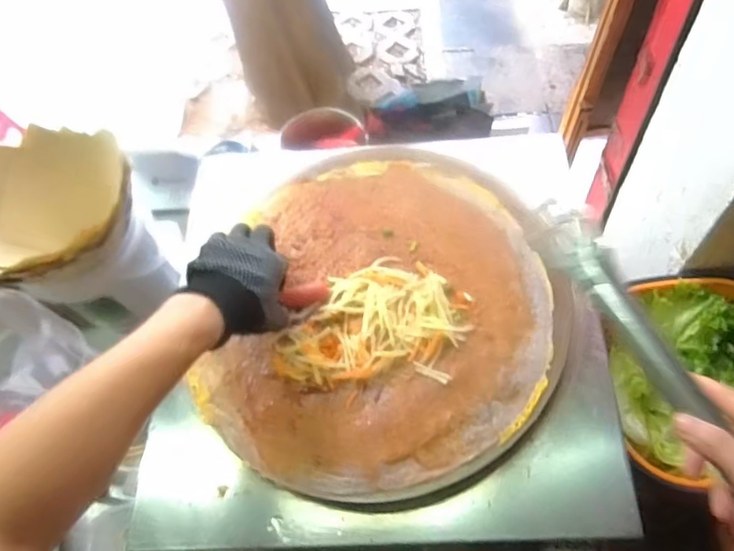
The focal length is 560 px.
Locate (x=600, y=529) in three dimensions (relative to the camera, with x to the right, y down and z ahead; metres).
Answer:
(0.206, 0.224, 0.476)

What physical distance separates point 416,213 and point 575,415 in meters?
0.27

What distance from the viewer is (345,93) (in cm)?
245.8

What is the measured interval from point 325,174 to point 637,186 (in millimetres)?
484

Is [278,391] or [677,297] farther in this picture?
[677,297]

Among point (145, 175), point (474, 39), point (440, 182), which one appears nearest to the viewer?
point (440, 182)

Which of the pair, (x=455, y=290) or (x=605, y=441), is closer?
(x=605, y=441)

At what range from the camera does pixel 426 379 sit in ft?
1.72

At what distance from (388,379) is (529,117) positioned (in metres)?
2.10

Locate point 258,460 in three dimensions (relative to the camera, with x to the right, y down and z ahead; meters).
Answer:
(-0.098, 0.169, 0.516)

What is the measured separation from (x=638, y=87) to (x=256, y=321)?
2.232 feet

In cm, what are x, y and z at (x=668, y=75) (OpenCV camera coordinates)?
(38.6, -25.6, 68.3)

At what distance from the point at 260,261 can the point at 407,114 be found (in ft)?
1.15

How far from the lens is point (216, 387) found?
0.56m

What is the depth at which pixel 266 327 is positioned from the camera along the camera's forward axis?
0.51 meters

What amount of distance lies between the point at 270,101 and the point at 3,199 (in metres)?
1.78

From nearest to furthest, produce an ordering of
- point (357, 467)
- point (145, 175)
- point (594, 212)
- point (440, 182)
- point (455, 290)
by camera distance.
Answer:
point (357, 467)
point (455, 290)
point (440, 182)
point (145, 175)
point (594, 212)

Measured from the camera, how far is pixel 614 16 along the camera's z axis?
786 millimetres

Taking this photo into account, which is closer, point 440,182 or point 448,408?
point 448,408

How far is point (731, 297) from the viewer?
669 millimetres

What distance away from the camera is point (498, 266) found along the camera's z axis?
575 mm

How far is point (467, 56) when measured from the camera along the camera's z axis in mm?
2602

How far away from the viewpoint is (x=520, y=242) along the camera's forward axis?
581mm
